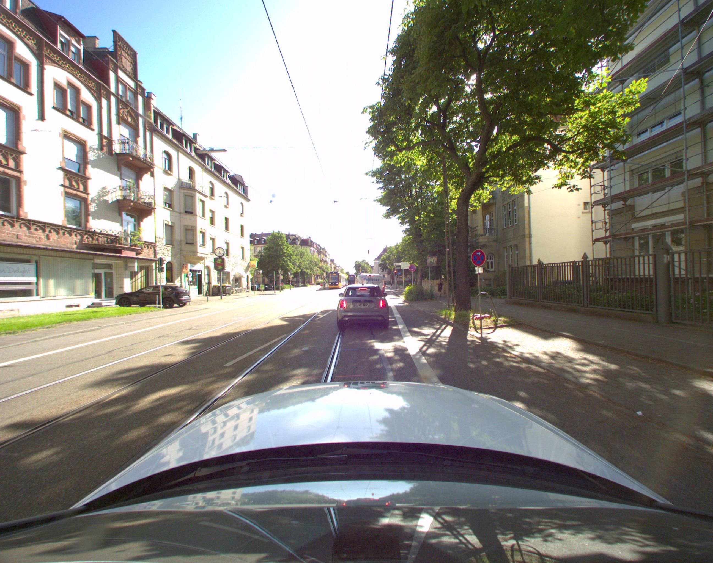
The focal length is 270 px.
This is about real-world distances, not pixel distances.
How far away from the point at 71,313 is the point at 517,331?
19.9m

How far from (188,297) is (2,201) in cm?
1084

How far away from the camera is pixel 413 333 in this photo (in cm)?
778

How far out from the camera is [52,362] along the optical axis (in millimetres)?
5612

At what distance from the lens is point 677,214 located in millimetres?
11868

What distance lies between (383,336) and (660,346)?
19.0ft

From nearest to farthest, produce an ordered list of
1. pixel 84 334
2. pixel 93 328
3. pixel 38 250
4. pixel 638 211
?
pixel 84 334 → pixel 93 328 → pixel 638 211 → pixel 38 250

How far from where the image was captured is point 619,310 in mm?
8767

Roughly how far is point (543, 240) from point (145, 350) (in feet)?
86.6

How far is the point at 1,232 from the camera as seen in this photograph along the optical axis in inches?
522

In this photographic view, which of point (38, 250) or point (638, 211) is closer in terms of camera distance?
point (638, 211)

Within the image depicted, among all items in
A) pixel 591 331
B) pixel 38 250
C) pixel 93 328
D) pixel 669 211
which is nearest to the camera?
pixel 591 331

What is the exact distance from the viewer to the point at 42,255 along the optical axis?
49.0 ft

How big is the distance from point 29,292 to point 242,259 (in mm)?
25191

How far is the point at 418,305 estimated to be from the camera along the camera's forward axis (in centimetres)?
1709

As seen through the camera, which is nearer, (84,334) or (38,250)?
(84,334)

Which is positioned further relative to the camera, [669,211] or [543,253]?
[543,253]

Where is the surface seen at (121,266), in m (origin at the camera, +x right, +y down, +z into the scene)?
(-18.12, -1.01, 20.13)

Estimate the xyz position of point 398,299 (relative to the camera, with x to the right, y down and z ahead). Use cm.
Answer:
(313, 164, 2230)

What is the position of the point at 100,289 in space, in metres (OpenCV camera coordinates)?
(-19.83, 0.70, 20.24)

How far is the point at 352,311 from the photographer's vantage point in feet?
27.5

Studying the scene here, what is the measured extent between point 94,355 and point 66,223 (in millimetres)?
16391

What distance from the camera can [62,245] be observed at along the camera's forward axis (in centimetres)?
1597
